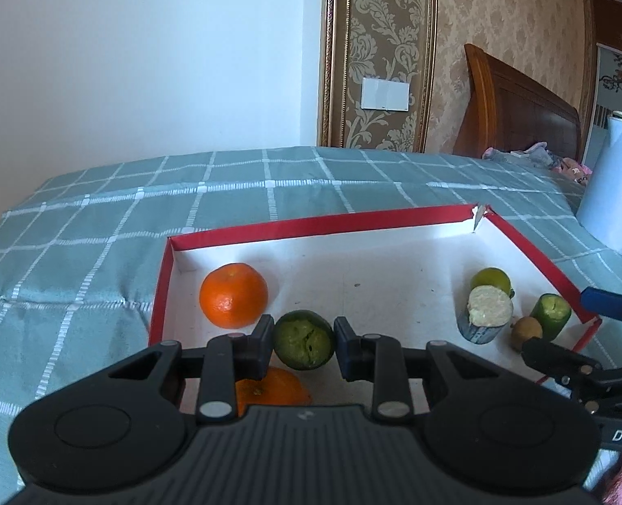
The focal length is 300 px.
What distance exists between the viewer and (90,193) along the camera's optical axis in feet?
1.173

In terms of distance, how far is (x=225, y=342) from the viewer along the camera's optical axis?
0.310 feet

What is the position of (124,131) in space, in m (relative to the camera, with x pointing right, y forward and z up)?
(-0.446, 0.587, 0.291)

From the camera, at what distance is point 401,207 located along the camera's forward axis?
0.360 metres

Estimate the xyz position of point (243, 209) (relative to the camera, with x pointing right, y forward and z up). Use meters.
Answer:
(-0.076, 0.334, 0.048)

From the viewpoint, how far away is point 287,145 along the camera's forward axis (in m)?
0.799

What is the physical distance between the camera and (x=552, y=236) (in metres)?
0.331

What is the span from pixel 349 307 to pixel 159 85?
0.678 meters

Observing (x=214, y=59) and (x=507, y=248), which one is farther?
(x=214, y=59)

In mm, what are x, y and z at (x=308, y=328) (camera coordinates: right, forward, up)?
(-1, 133, -34)

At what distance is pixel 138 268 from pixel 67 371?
0.115m

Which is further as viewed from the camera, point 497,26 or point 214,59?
point 497,26

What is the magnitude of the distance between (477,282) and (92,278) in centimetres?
32.1

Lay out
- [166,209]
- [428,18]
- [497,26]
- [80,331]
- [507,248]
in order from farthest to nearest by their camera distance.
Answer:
[497,26], [428,18], [166,209], [507,248], [80,331]

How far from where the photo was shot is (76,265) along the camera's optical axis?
0.229 meters

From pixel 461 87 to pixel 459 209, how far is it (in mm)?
948

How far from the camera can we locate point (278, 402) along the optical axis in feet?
0.381

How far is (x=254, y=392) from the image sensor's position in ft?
0.387

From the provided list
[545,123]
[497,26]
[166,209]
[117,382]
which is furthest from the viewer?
[545,123]

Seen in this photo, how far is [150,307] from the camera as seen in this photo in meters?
0.200

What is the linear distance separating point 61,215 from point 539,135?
5.968ft

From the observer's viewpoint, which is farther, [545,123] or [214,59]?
[545,123]

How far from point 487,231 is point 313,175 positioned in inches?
9.70
